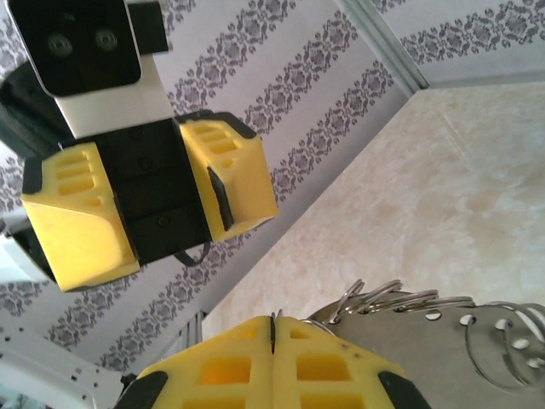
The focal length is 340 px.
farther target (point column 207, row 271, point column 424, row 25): Point column 207, row 271
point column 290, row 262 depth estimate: 64 cm
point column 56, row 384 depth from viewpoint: 41 cm
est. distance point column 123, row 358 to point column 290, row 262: 50 cm
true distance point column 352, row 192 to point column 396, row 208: 13 cm
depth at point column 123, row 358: 80 cm
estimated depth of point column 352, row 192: 64 cm
